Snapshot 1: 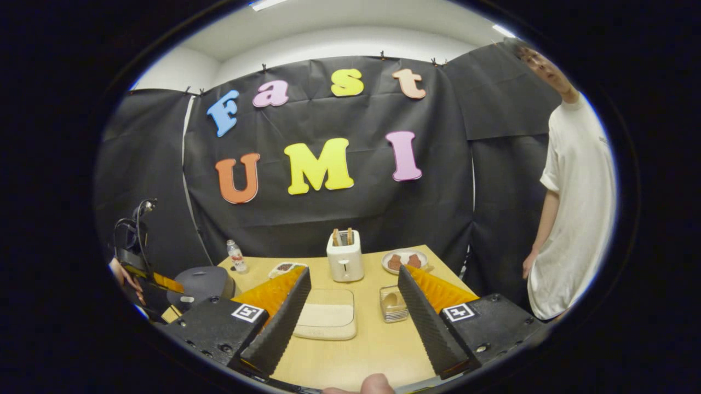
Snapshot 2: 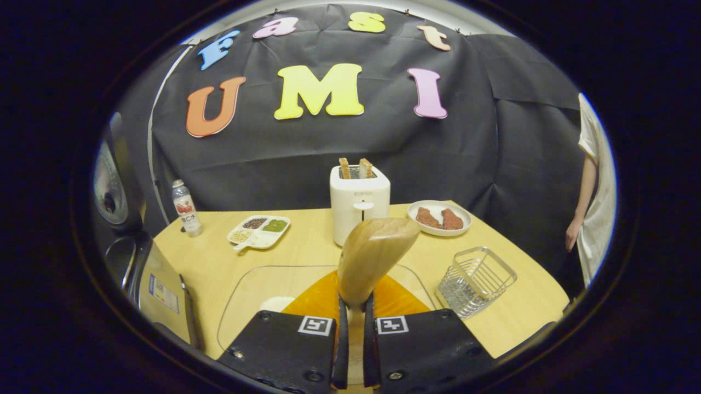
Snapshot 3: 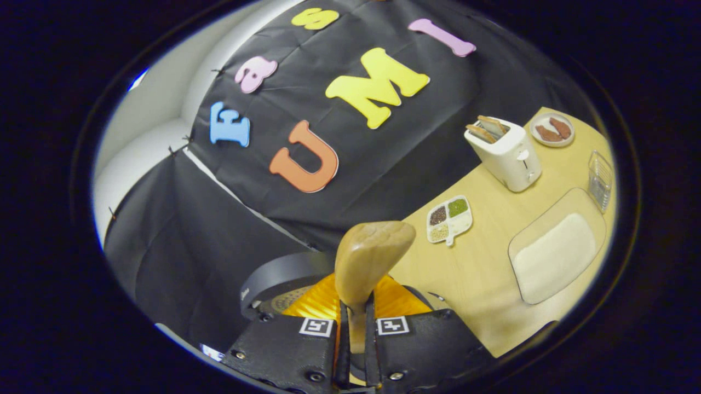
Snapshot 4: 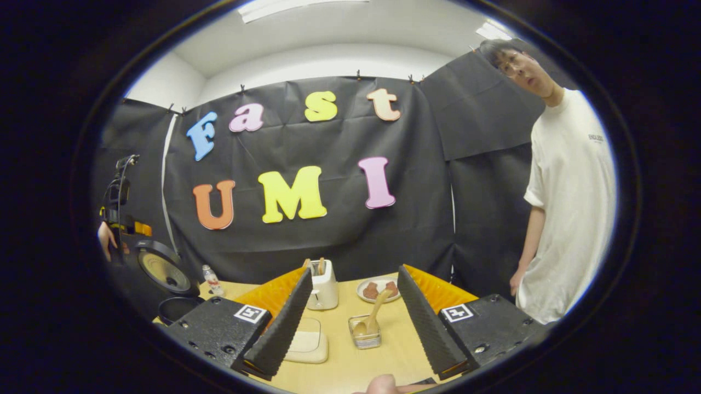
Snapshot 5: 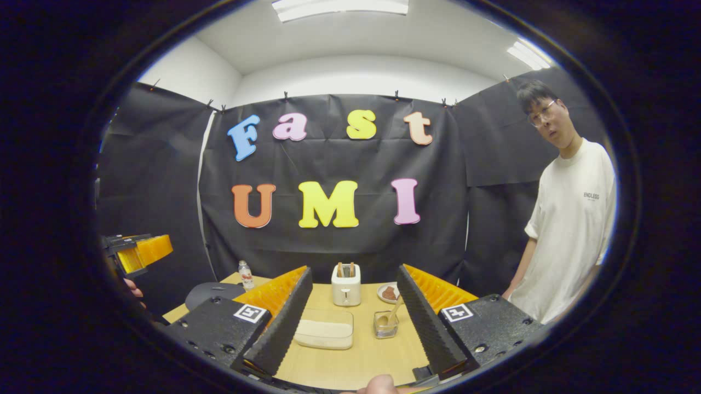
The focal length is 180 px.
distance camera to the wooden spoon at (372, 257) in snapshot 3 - 7.5 cm
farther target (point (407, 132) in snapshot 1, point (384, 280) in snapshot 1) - point (407, 132) in snapshot 1
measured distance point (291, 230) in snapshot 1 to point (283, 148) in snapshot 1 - 51.7 cm
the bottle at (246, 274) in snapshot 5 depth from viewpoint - 67.0 cm
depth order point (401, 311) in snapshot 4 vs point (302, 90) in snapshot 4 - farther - point (302, 90) in snapshot 4
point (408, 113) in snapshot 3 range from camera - 56.5 cm
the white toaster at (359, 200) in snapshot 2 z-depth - 32.8 cm
